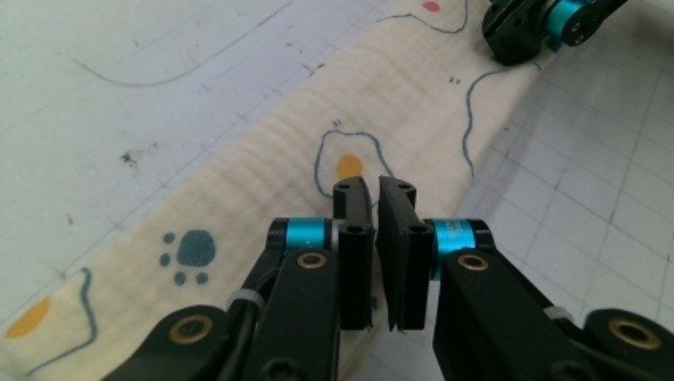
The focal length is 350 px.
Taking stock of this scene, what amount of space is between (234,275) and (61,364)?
0.036 m

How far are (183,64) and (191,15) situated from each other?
0.107 feet

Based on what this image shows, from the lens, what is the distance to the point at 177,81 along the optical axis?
0.473ft

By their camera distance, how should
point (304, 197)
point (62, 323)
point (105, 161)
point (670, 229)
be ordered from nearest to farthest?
point (62, 323), point (304, 197), point (105, 161), point (670, 229)

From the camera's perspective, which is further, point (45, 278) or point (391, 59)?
point (391, 59)

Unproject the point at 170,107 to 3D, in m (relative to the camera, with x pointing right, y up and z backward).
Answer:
(-0.066, 0.033, -0.138)

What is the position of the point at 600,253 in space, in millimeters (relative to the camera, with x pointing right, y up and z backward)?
(105, -25, -135)

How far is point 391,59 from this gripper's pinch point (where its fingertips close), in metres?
0.061

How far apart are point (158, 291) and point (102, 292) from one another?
11 millimetres

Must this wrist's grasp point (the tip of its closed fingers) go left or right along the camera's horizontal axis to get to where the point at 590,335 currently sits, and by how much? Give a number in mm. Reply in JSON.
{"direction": "right", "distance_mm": 31}

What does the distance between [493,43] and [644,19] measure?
0.157 m

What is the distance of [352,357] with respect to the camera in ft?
0.271

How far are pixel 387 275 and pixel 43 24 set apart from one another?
0.179m

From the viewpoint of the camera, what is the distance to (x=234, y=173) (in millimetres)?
89

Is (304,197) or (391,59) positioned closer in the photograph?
(304,197)

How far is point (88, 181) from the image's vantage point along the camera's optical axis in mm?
119

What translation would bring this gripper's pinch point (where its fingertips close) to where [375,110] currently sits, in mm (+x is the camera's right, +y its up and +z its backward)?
(3, 34, -5)

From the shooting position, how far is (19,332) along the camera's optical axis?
69 millimetres

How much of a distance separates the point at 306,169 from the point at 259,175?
0.52 inches

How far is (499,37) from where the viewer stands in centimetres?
14.1

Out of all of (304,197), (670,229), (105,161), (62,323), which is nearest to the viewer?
(62,323)

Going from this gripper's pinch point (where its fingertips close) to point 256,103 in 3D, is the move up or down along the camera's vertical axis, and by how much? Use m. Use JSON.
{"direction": "up", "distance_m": 0.043}

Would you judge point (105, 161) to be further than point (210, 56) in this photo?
No

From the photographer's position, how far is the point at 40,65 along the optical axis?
0.453 ft

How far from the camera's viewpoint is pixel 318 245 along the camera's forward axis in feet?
0.259

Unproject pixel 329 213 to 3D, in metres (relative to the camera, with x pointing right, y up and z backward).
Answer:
(-0.002, -0.007, -0.095)

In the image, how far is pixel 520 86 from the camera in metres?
0.144
